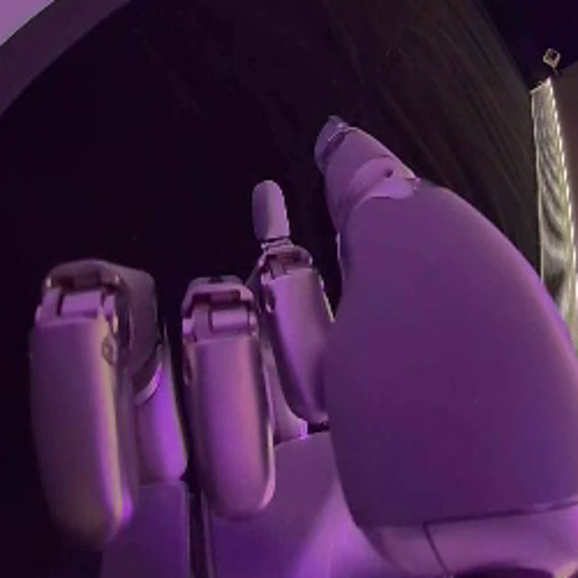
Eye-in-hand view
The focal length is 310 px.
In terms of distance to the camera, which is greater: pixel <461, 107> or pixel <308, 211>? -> pixel <461, 107>
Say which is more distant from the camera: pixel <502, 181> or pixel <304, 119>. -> pixel <502, 181>
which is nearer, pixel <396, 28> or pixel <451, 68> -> pixel <396, 28>
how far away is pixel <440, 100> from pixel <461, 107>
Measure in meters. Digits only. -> 0.225
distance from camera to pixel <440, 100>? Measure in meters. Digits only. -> 1.126
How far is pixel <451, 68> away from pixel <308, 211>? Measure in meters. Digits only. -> 1.218
